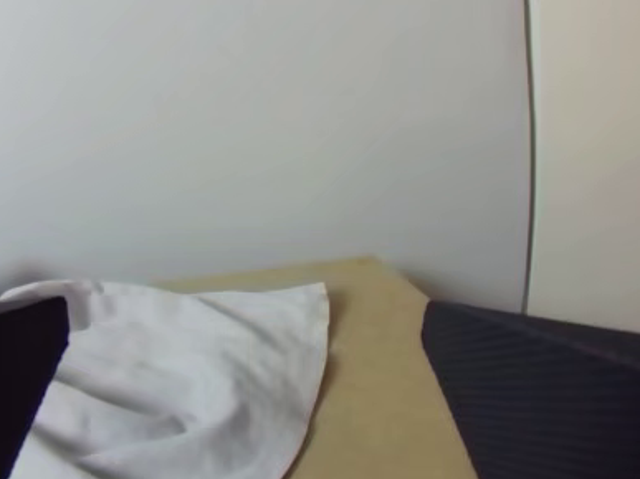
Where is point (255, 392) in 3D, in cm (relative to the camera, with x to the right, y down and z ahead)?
(-3.8, 9.6, 34.6)

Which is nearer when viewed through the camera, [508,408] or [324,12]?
[508,408]

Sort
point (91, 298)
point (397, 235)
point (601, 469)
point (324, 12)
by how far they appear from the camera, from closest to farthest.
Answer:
point (601, 469) < point (91, 298) < point (324, 12) < point (397, 235)

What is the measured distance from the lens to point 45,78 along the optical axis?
0.493 m

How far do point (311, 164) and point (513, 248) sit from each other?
12.73 inches

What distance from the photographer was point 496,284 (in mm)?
760

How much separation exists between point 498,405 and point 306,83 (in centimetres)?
53.5

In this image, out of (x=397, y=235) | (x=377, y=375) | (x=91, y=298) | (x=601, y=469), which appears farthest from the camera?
(x=397, y=235)

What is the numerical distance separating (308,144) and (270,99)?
65 millimetres

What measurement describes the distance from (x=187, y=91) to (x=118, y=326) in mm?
247

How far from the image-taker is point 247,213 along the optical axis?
0.606 meters

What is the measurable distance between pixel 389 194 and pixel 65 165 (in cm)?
36.0

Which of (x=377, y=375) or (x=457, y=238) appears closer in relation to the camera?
(x=377, y=375)

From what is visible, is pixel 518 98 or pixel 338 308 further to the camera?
pixel 518 98

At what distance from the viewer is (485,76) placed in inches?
25.84

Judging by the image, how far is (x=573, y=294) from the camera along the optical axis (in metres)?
0.828

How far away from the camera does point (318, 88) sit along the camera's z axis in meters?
0.589

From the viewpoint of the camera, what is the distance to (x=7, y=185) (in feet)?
1.684

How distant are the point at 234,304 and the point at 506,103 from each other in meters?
0.435

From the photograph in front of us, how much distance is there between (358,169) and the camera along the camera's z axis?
63.4cm

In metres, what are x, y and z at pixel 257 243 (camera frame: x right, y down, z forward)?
(-0.068, 0.005, 0.620)

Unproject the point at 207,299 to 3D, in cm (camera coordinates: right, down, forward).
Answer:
(-9.5, 5.3, 48.0)

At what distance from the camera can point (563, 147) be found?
28.95 inches
